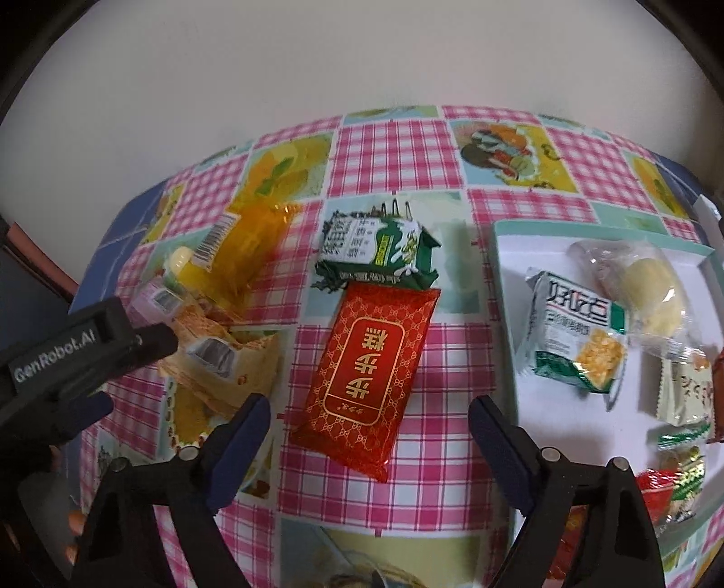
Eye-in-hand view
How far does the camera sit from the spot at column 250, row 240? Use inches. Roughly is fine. It's 7 inches away.
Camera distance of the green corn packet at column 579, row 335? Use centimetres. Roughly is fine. The depth is 11 centimetres.
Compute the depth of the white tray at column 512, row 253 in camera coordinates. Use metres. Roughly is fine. Maybe 0.16 metres.
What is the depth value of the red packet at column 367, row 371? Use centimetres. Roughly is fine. 15 centimetres from the camera.
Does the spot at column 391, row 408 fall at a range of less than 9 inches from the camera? yep
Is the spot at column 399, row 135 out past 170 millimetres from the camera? yep
